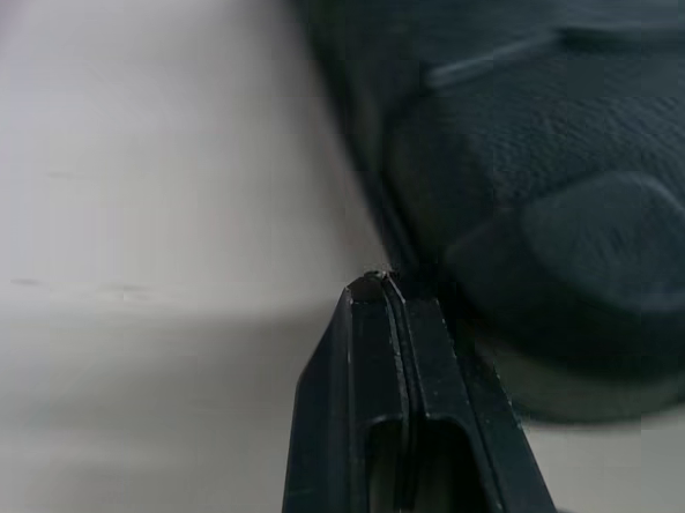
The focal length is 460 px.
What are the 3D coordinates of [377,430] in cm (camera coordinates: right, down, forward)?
(0.4, 2.2, 5.8)

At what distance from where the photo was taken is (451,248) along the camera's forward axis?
7.6 centimetres

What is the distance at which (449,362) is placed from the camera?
0.214 feet

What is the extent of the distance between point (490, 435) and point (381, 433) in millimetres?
14

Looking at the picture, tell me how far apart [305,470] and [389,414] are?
0.041ft

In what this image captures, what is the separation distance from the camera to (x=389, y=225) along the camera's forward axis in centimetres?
9.5

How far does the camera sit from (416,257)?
3.30 inches

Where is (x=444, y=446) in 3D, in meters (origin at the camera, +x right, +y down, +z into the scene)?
(0.013, 0.025, 0.059)

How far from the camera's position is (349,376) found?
0.207 feet

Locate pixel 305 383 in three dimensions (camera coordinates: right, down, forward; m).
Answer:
(-0.005, 0.018, 0.066)

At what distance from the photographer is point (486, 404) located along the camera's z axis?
61 millimetres

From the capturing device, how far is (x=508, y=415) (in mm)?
61

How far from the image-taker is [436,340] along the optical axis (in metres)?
0.068

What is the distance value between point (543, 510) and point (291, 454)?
1.20 inches

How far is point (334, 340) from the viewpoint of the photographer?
72mm
